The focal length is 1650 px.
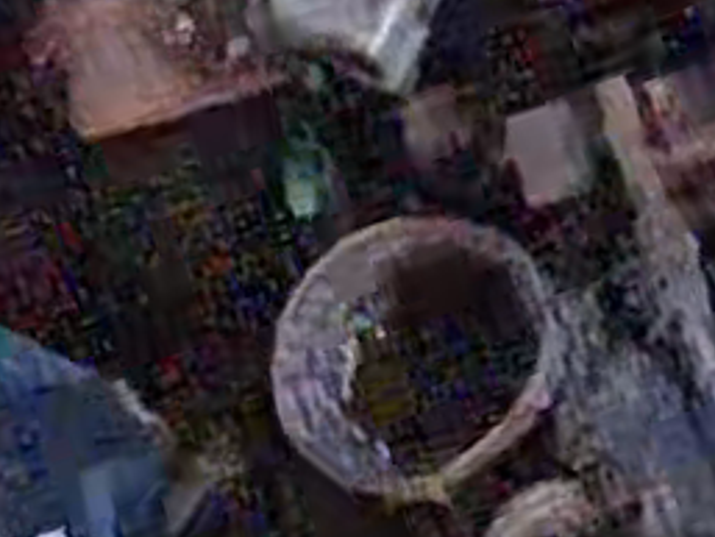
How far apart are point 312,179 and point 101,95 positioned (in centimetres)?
10.2

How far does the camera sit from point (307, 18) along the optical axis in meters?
0.778

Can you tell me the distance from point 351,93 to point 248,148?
0.178ft

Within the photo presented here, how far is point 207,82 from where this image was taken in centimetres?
77.9

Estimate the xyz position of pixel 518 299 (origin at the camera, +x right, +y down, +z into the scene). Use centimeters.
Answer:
(7.2, 1.4, 73.4)

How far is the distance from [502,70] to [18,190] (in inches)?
8.88

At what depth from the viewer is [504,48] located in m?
0.770

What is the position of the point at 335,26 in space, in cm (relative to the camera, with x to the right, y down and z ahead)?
(-1.0, -11.3, 77.8)

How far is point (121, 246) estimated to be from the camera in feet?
2.552

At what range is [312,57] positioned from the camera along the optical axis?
781 millimetres

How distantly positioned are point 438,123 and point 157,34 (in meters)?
0.134

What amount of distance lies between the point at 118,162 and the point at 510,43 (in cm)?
18.8

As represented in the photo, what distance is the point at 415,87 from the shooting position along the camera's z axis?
78.1 centimetres

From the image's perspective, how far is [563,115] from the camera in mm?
747

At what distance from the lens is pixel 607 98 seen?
2.430ft

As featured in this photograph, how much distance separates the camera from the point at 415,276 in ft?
2.437

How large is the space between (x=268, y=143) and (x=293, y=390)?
0.389 feet

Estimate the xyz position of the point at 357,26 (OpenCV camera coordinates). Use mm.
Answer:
(1, -113, 778)
